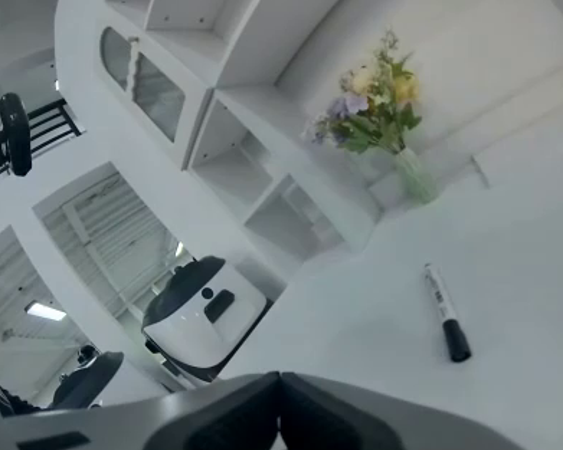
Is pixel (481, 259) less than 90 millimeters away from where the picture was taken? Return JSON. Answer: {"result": false}
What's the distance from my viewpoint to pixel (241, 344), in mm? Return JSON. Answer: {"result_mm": 858}
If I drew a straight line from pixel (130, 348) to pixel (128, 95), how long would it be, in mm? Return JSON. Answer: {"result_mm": 1438}
